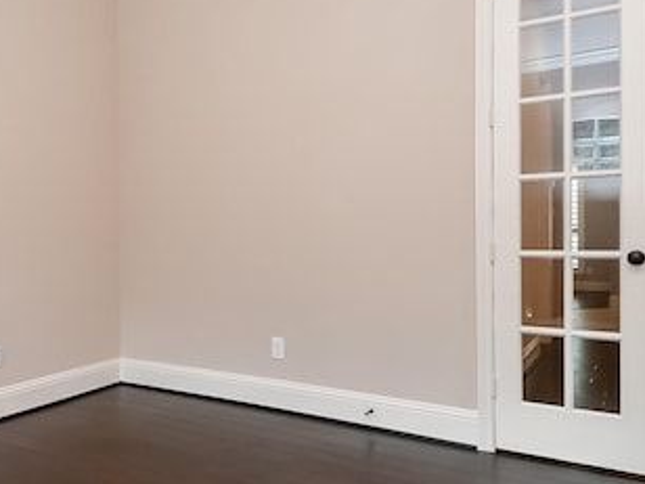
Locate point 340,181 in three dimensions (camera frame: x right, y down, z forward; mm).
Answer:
(68, -335, 3485)

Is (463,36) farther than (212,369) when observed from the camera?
No

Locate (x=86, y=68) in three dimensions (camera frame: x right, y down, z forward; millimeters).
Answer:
(-1570, -1165, 3859)

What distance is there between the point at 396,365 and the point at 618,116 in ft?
4.98

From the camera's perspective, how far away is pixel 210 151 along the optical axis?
384 cm

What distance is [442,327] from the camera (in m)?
3.27

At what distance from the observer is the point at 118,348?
415 centimetres

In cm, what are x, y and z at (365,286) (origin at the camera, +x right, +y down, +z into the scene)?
(20, 24, 344)

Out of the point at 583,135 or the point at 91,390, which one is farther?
the point at 91,390

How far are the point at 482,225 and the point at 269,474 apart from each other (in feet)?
5.03

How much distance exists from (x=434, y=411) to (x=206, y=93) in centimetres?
228

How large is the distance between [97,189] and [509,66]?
8.35 ft

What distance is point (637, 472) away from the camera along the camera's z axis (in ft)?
9.70

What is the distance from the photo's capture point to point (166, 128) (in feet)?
13.1

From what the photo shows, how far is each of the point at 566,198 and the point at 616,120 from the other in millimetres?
374

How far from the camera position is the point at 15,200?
3316 millimetres

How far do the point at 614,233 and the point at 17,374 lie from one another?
10.3 ft

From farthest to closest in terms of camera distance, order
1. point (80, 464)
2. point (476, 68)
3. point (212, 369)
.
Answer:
1. point (212, 369)
2. point (476, 68)
3. point (80, 464)

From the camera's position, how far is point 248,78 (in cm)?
371

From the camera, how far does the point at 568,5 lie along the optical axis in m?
3.05

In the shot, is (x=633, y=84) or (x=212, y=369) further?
(x=212, y=369)

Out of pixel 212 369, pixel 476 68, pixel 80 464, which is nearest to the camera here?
pixel 80 464

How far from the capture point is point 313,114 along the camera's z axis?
355cm
